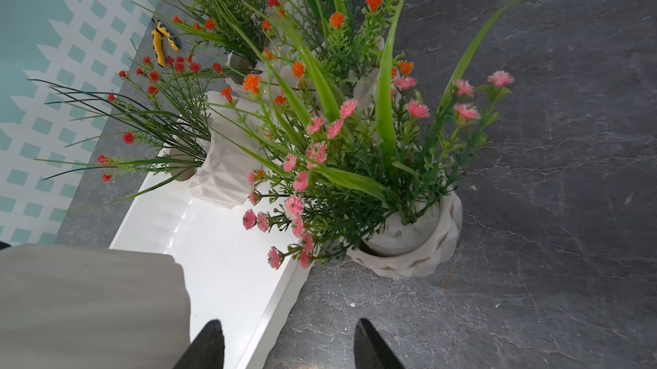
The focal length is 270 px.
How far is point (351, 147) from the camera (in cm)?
13.6
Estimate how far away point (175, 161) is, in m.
0.284
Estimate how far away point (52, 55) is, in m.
0.630
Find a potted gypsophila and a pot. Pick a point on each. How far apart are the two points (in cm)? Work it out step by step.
Potted gypsophila: at (362, 157), depth ≈ 13.9 cm
Pot: at (422, 243), depth ≈ 17.6 cm
Offset across the image ≈ 6.8 cm
Depth offset = 17.6 − 13.9 = 3.7 cm
Total distance = √(offset across the image² + depth offset²) = √(6.8² + 3.7²) = 7.7 cm
